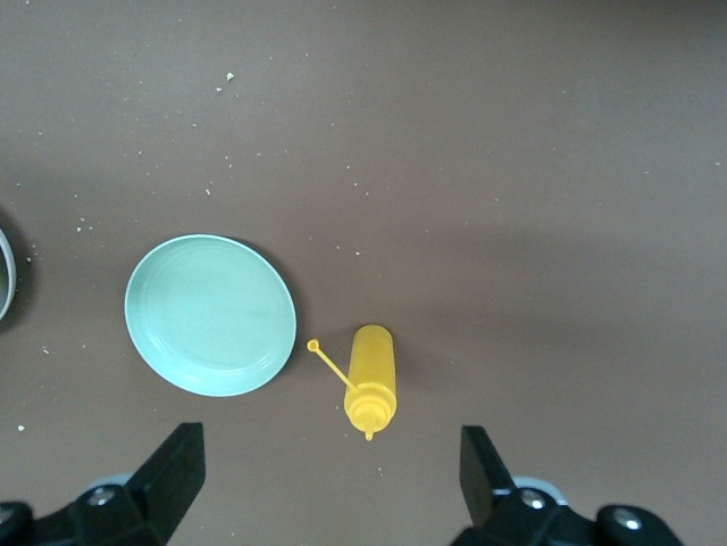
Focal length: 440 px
For a person standing where the camera is and facing the same way, which hand, left or right, is farther from the mint-green plate at pixel [210, 312]?
Right
Suppose the mint-green plate at pixel [210, 312] gets nudged to the right in the picture; would it end up more centred?
Yes
